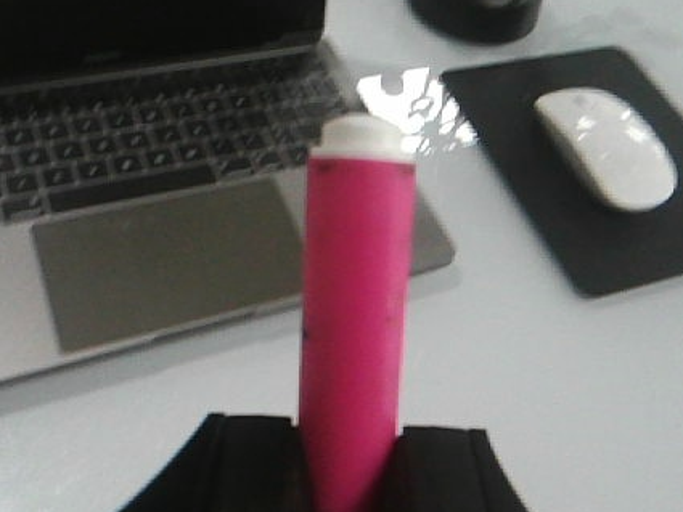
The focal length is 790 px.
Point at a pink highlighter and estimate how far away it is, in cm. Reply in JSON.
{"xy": [359, 219], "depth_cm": 9.8}
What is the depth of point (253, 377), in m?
0.396
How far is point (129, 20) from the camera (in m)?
0.494
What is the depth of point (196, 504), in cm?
9.2
